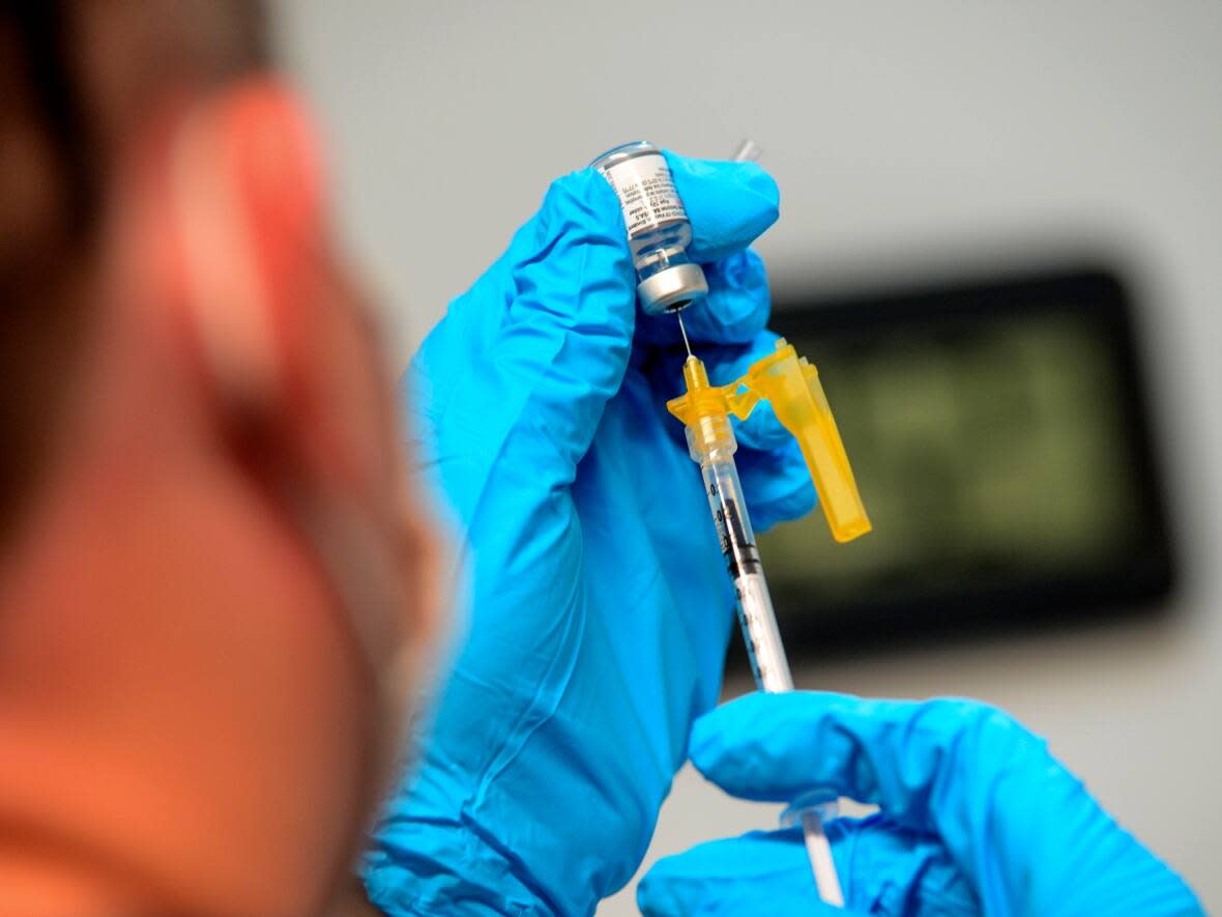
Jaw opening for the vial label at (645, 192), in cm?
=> 1.4
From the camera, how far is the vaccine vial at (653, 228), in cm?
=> 36.1
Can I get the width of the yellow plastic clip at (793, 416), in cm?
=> 1.0
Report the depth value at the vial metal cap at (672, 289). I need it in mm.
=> 362
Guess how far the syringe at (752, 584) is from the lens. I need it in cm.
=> 35.9
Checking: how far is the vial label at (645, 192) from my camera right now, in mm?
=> 362
